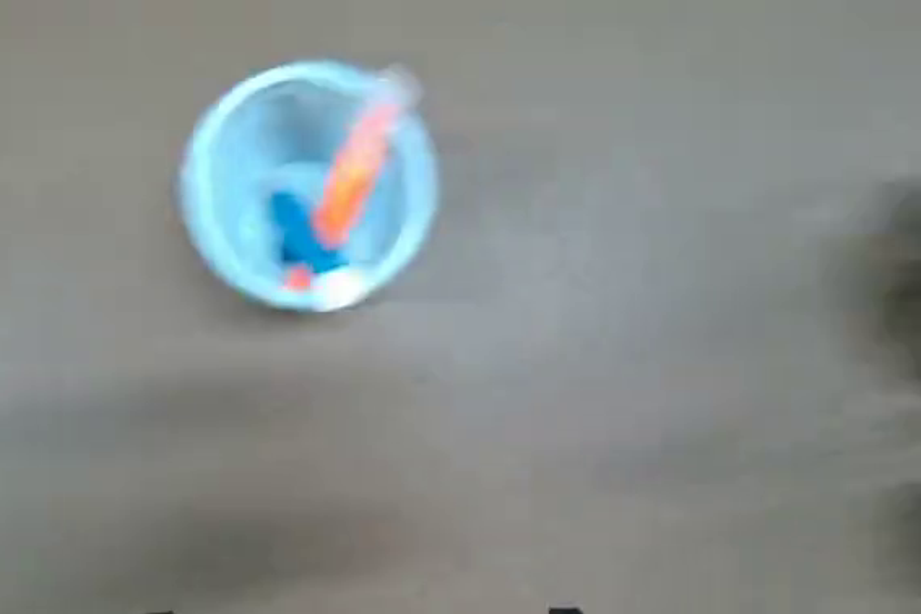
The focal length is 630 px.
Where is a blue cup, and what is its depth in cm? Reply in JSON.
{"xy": [273, 137], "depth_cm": 27.0}
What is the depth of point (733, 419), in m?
0.36
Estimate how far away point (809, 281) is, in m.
0.35
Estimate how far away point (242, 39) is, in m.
0.33
